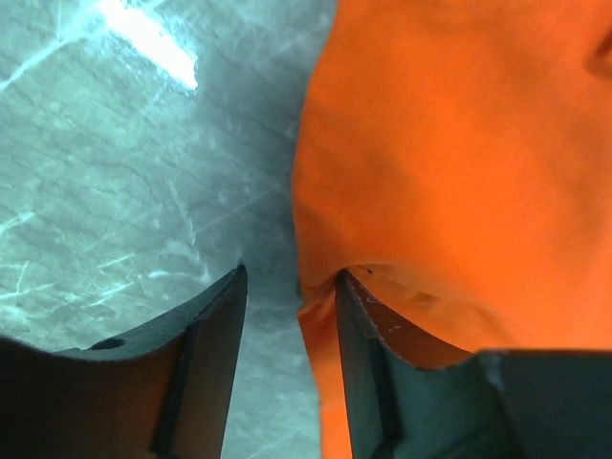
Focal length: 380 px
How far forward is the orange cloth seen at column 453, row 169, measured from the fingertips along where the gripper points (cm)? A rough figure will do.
Around 2 cm forward.

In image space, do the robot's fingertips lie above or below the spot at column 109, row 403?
In the frame, the robot's fingertips are above the spot at column 109, row 403.

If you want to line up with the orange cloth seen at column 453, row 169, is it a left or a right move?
I'd say right.

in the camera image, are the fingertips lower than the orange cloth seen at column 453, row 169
Yes.

